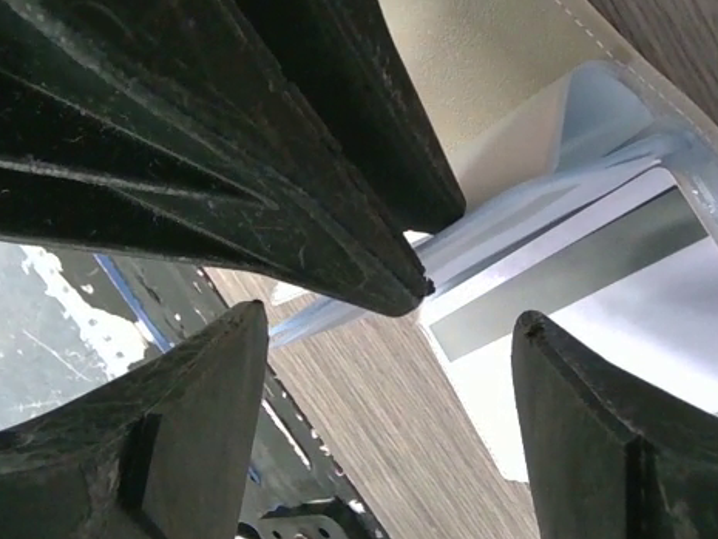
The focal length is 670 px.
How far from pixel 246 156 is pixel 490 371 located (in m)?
0.125

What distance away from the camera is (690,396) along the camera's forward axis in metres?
0.149

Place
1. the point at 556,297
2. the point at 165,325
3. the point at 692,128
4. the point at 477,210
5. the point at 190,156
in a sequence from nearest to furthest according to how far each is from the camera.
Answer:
1. the point at 190,156
2. the point at 477,210
3. the point at 692,128
4. the point at 556,297
5. the point at 165,325

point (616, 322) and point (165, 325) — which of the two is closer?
point (616, 322)

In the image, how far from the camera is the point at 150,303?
32.1cm

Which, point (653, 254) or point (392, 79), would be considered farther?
point (653, 254)

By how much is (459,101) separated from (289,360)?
0.476ft

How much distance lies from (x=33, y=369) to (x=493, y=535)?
319 millimetres

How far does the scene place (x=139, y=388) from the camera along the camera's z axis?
0.099 meters

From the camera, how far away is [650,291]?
146 millimetres

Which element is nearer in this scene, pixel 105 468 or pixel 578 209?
pixel 105 468

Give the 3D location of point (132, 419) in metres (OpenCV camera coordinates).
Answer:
(-0.029, 0.019, 0.087)

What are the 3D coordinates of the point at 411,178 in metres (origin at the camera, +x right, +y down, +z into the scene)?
(0.009, -0.015, 0.112)

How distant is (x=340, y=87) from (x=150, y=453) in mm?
57

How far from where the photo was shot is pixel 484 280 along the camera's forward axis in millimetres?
176

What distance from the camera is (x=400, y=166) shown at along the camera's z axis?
4.34 inches

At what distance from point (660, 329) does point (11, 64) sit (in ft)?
0.444

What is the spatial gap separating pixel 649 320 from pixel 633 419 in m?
0.075

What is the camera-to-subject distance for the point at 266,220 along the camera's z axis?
0.340 ft

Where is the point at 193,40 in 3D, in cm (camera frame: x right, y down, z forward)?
(-1.7, -2.4, 7.0)

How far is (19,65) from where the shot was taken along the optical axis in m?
0.090

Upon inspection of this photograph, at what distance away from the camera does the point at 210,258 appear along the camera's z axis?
11.5 cm

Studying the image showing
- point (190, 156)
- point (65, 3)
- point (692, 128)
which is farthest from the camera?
point (692, 128)
